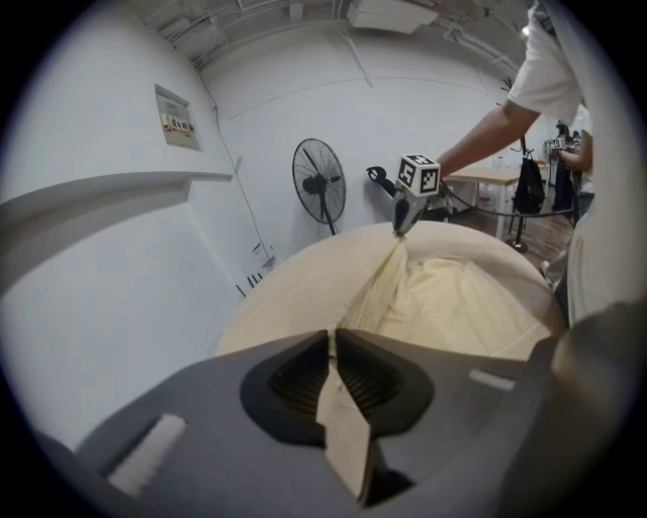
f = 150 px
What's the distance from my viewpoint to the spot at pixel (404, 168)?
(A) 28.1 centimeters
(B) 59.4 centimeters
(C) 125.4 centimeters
(A)

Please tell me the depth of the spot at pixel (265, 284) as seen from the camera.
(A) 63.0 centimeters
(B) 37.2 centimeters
(A)

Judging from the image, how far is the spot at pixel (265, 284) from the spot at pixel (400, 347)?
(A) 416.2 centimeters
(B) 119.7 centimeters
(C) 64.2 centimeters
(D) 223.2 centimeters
(C)

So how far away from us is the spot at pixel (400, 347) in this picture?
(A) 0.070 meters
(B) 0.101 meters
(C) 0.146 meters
(A)

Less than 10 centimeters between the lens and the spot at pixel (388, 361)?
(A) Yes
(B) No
(A)

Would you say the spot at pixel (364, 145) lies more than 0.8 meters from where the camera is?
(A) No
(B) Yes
(B)

